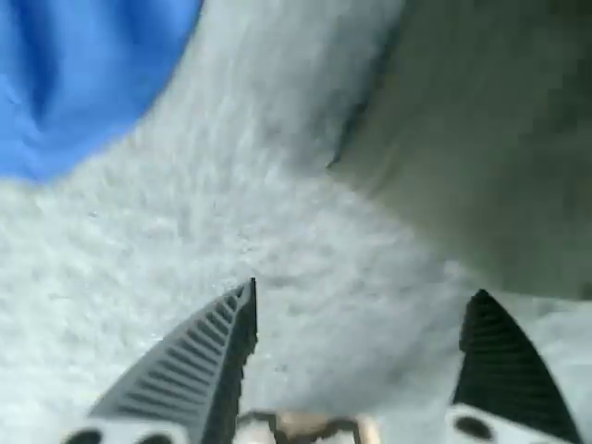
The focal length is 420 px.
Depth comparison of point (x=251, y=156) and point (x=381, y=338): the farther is point (x=381, y=338).
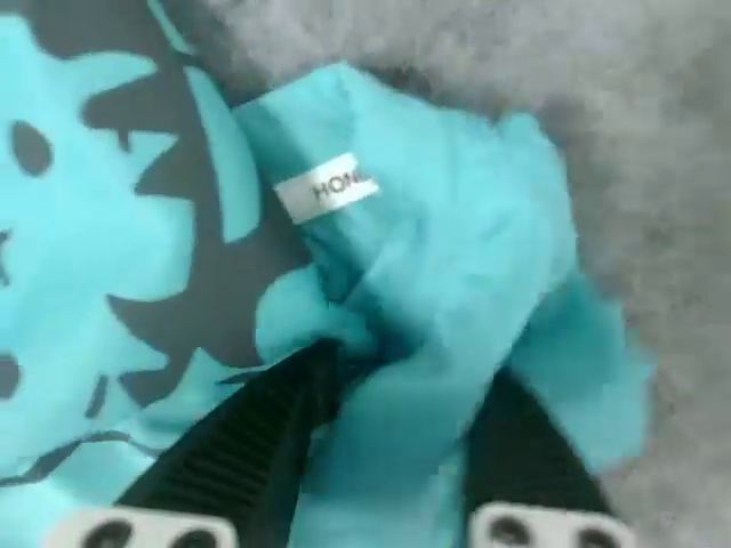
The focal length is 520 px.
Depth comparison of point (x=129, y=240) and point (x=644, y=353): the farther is point (x=644, y=353).
